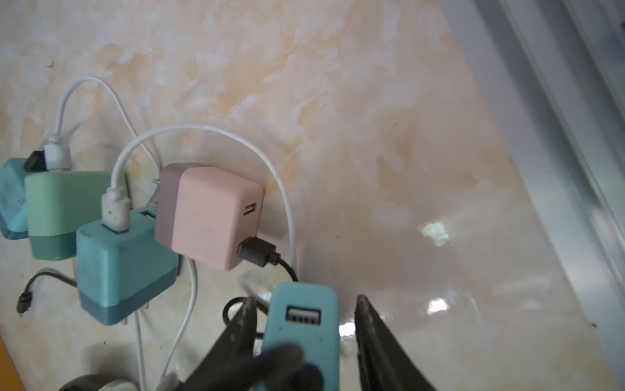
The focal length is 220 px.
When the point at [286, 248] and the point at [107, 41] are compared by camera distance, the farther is the point at [107, 41].
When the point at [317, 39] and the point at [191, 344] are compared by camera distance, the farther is the point at [191, 344].
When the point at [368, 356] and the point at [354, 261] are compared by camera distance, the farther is the point at [354, 261].
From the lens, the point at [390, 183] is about 10.0 centimeters away.
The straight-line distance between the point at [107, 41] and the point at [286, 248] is 17.7 centimeters.
